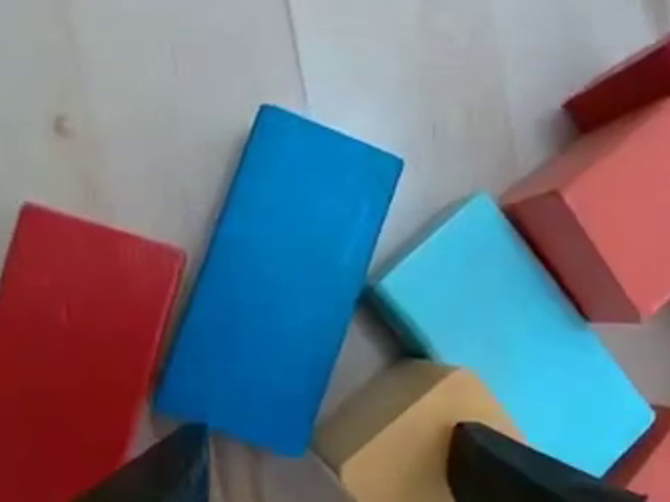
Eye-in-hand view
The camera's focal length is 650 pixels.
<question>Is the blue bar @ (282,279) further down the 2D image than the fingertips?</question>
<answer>no</answer>
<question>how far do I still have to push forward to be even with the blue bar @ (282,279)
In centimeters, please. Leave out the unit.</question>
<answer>1.3</answer>
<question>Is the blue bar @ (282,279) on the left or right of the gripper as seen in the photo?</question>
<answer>left</answer>
